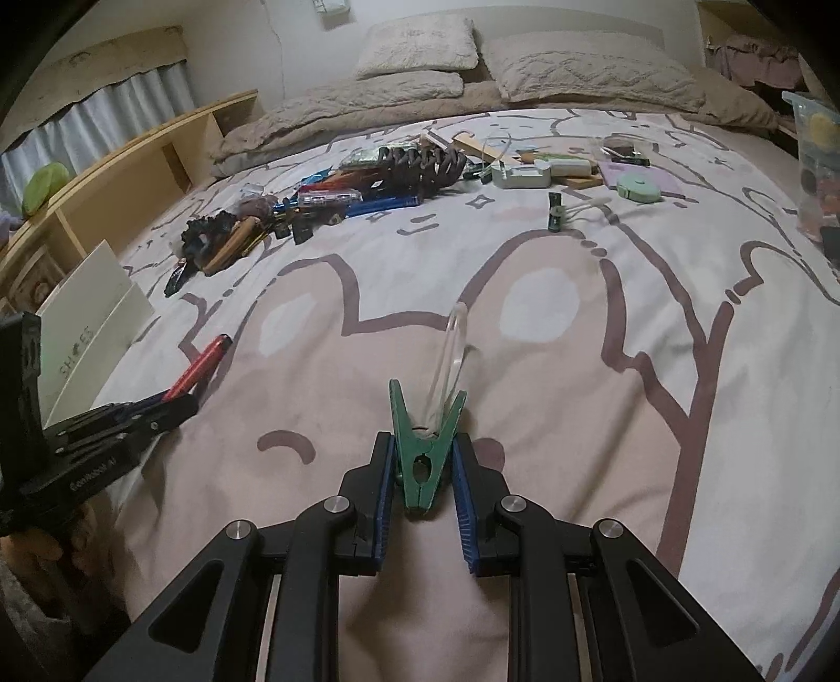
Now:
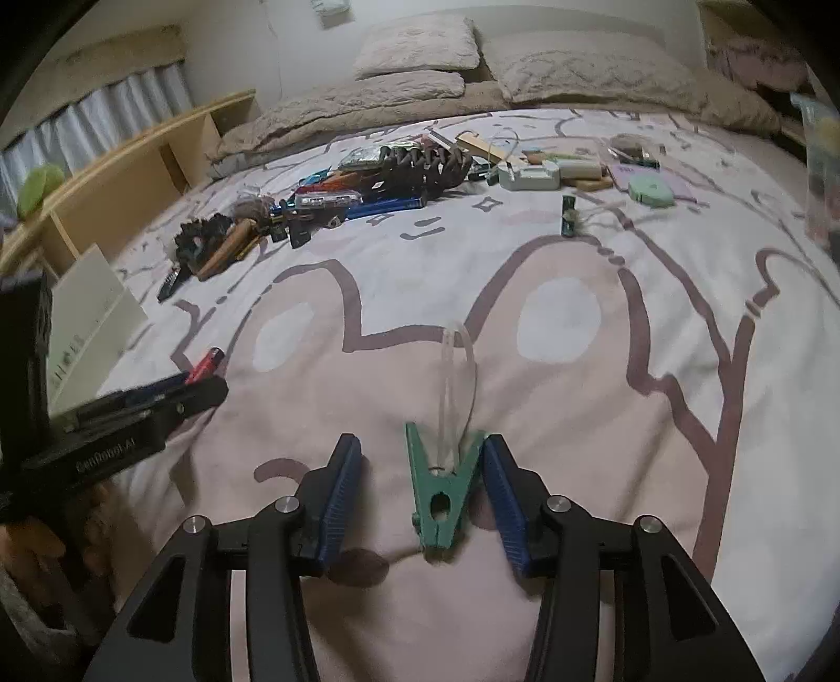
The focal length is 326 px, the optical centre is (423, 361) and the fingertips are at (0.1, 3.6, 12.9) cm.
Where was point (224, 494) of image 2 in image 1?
[231, 465]
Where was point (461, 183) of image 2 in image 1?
[456, 182]
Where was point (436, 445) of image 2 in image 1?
[423, 410]
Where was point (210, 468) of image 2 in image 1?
[217, 442]
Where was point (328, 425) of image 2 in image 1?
[327, 400]
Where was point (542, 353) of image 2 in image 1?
[522, 334]
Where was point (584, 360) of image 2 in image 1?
[562, 341]
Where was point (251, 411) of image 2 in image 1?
[255, 390]
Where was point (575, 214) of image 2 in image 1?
[561, 210]
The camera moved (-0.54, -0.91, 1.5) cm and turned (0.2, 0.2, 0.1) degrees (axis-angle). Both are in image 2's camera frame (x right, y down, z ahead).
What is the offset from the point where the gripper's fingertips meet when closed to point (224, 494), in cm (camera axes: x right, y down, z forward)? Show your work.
In image 1: (231, 465)
Lens distortion: too large to triangulate
Depth ≈ 12.1 cm
Right of the camera ≈ -9.2 cm
Down from the camera ≈ 6.2 cm
From the fingertips = (right, down, depth) - fingertips = (-9.2, 6.2, 12.1) - (0.1, 3.6, 12.9) = (-9.3, 2.6, -0.8) cm
Between the fingers? no
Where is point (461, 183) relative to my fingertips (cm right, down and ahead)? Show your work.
In image 1: (456, 182)
Lens distortion: too large to triangulate
Depth ≈ 28.5 cm
Right of the camera ≈ 3.7 cm
Down from the camera ≈ -17.6 cm
From the fingertips = (right, down, depth) - fingertips = (3.7, -17.6, 28.5) - (0.1, 3.6, 12.9) = (3.6, -21.2, 15.6) cm
Between the fingers? no
